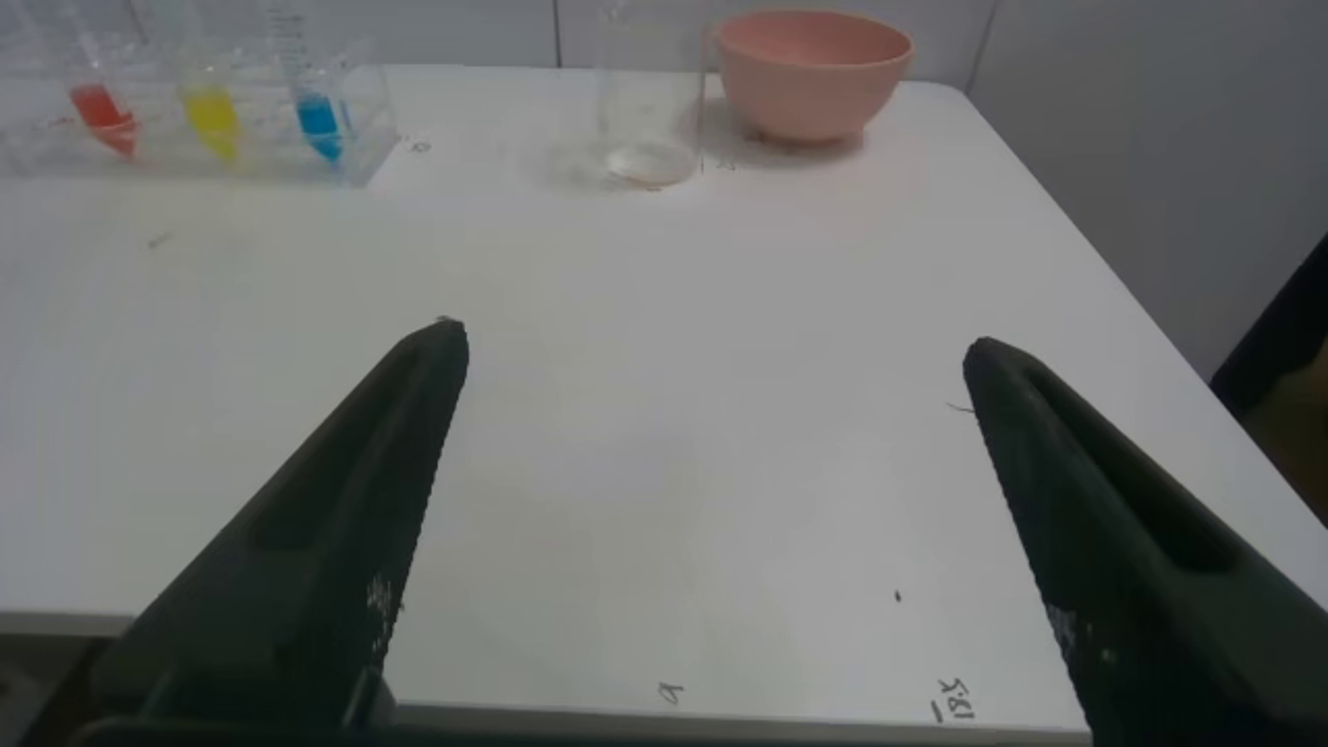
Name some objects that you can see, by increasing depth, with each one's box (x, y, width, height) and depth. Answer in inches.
- clear glass beaker: [598, 0, 112, 187]; 16.3 in
- clear plastic centrifuge tube: [261, 0, 81, 164]; 17.5 in
- pink bowl: [716, 10, 197, 133]; 18.0 in

